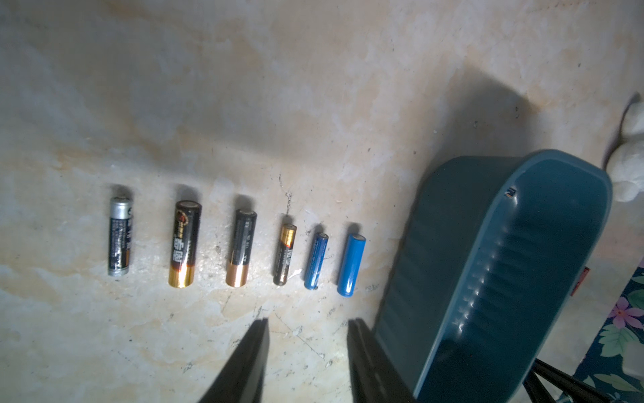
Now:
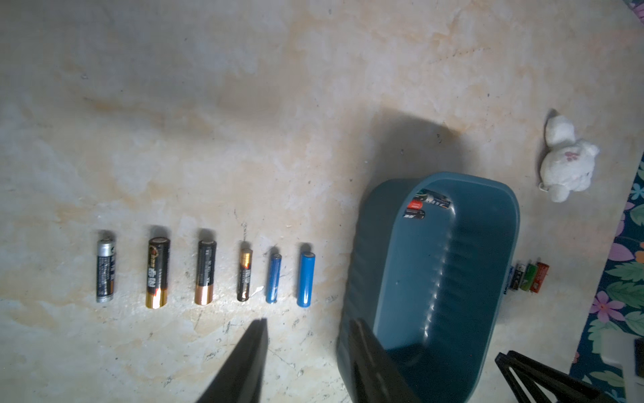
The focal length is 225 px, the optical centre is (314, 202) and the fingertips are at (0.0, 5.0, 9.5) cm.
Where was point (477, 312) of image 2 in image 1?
[529, 315]
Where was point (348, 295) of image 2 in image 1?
[392, 285]
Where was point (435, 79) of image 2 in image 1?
[529, 35]
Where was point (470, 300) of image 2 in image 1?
[521, 302]
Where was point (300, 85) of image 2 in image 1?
[376, 17]
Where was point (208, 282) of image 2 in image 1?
[243, 261]
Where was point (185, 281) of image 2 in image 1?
[215, 257]
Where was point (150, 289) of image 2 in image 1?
[174, 264]
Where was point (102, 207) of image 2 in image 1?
[116, 153]
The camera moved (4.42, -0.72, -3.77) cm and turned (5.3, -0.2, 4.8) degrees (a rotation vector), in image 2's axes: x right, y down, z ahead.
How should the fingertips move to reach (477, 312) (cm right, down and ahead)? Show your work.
In image 1: (529, 315)
Lens distortion: small
Without the rotation = (529, 315) rotated by (-5.3, 0.2, -4.8) degrees = (551, 323)
Parallax in x = 551 - 477 = 74 px
Pixels from centre = 551 - 314 = 237 px
Depth = (focal length * move right - pixels from centre * move ahead) / parallax = (225 * 4.42 - 237 * (-3.77)) / 74 = (994.5 - (-893.49)) / 74 = 1887.99 / 74 = 25.5 cm
Right of the camera: about 18.5 cm
Down from the camera: about 11.7 cm
Offset = (right, down, depth) - fingertips = (18.5, 11.7, 25.5) - (0.0, 5.0, 9.5) = (18.5, 6.7, 16.0) cm
Between the fingers? no
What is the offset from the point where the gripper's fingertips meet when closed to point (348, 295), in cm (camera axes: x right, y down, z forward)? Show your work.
In image 1: (392, 285)
Lens distortion: small
Without the rotation = (392, 285) rotated by (-5.3, 0.2, -4.8) degrees = (404, 302)
Parallax in x = 404 - 348 = 56 px
Pixels from centre = 404 - 314 = 90 px
Depth = (focal length * move right - pixels from centre * move ahead) / parallax = (225 * 4.42 - 90 * (-3.77)) / 56 = (994.5 - (-339.3)) / 56 = 1333.8 / 56 = 23.8 cm
Right of the camera: about 3.6 cm
Down from the camera: about 9.2 cm
Offset = (right, down, depth) - fingertips = (3.6, 9.2, 23.8) - (0.0, 5.0, 9.5) = (3.6, 4.2, 14.3) cm
Between the fingers? no
